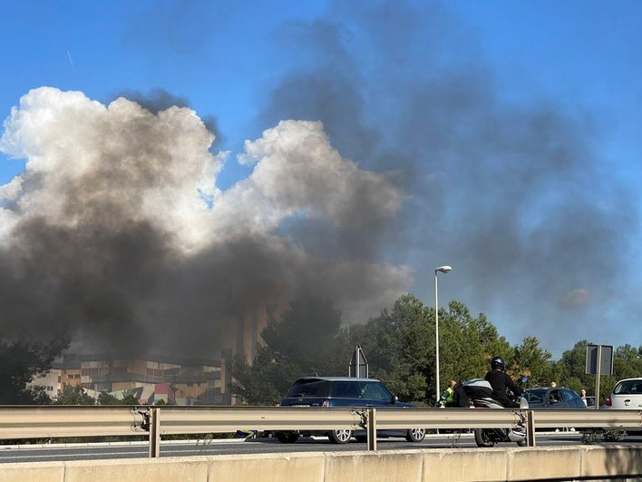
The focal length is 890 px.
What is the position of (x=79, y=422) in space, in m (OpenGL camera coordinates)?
(-2.11, -1.58, -7.80)

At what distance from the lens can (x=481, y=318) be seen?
79.7m

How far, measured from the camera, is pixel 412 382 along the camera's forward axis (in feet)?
219

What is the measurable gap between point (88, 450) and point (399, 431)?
6.55 metres

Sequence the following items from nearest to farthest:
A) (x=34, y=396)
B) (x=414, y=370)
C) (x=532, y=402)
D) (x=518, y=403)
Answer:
(x=518, y=403) < (x=532, y=402) < (x=34, y=396) < (x=414, y=370)

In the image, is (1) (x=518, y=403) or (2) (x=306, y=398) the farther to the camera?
(2) (x=306, y=398)

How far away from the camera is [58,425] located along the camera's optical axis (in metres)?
7.69

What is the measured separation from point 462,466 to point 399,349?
59470 mm

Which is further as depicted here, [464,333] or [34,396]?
[464,333]

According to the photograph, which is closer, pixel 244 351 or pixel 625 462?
pixel 625 462

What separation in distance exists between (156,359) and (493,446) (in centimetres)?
4371

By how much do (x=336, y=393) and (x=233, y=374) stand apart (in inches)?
2228

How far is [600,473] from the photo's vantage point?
1008 cm

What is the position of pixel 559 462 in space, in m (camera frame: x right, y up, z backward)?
(2.60, -2.42, -9.73)

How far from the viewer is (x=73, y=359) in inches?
2242

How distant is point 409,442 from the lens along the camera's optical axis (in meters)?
19.0

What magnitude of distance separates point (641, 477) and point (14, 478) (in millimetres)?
7374

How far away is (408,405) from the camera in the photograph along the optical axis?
23.7 m

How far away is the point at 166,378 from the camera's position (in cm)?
6896

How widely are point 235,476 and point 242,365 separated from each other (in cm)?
6778

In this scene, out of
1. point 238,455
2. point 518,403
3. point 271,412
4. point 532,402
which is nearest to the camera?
point 238,455

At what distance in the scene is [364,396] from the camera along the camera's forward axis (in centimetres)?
2017

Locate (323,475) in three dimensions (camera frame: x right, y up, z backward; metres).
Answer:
(0.02, -2.12, -8.08)
